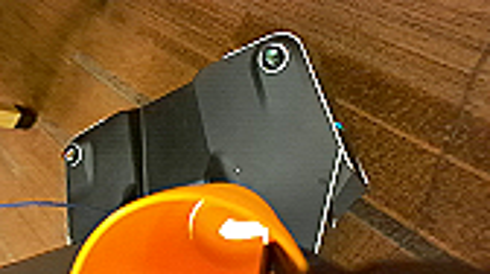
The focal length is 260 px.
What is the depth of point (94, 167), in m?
0.632
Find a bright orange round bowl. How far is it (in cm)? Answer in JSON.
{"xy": [182, 228], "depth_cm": 15.1}
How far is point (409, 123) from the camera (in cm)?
63.3
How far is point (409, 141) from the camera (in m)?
0.630
